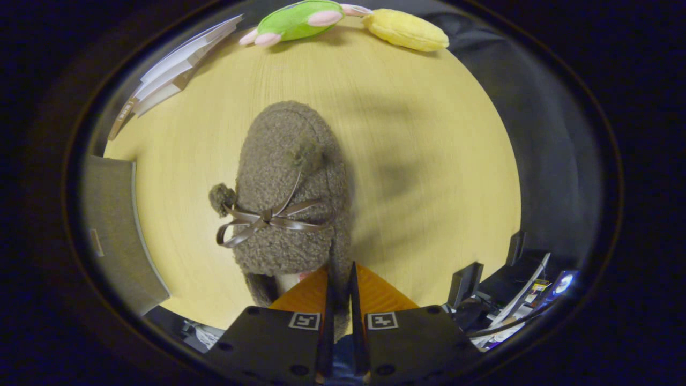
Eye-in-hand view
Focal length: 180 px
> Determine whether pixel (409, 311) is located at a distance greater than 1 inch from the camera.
Yep.
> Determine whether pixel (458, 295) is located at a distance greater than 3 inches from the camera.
Yep.
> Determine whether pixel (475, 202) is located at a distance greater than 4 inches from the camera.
Yep.
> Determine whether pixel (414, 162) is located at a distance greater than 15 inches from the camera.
Nope.
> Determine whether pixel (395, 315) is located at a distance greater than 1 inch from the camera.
Yep.
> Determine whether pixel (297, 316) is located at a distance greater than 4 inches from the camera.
Nope.
